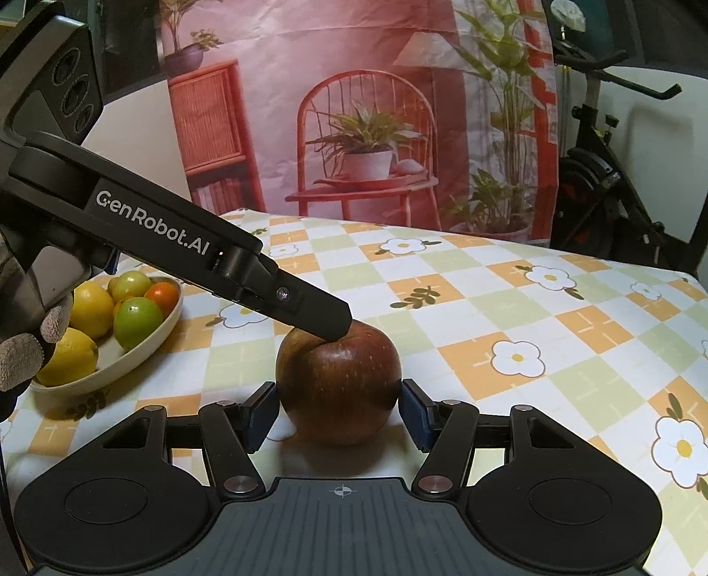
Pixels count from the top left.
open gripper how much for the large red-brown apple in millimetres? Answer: Approximately 50 millimetres.
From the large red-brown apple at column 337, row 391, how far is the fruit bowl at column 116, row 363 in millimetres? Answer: roughly 188 millimetres
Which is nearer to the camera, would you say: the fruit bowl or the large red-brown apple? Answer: The large red-brown apple is nearer the lens.
